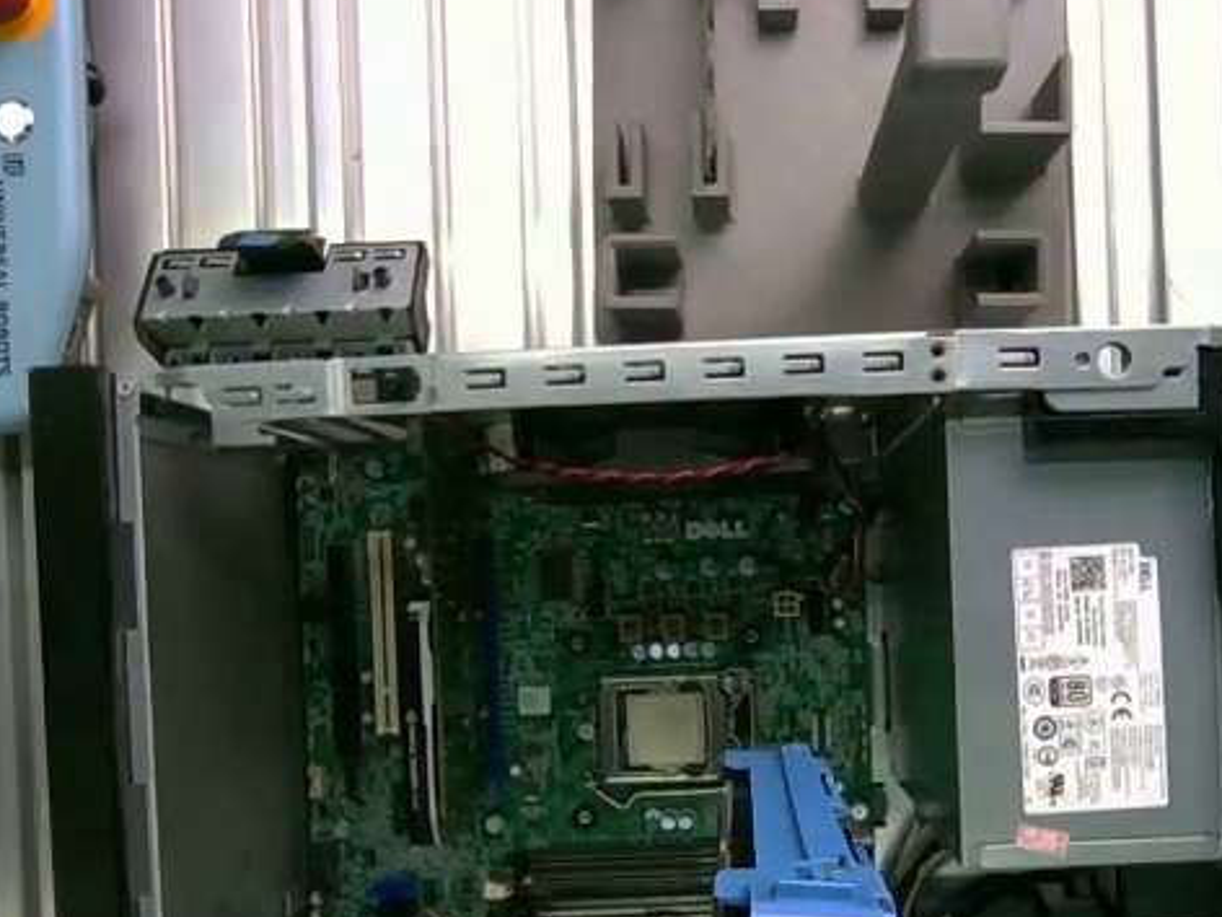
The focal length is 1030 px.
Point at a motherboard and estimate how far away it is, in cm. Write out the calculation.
Location: (544, 656)
Endpoints: (308, 745), (869, 724)
Apparent span = √((869 − 308)² + (745 − 724)²) = 561 px
Real span ≈ 24.1 cm
Distance = focal length × real span ÷ apparent span = 1030 × 24.1 ÷ 561 = 44.2 cm
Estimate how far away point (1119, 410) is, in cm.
28.5
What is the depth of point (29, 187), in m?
0.41
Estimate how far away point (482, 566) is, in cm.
42.2
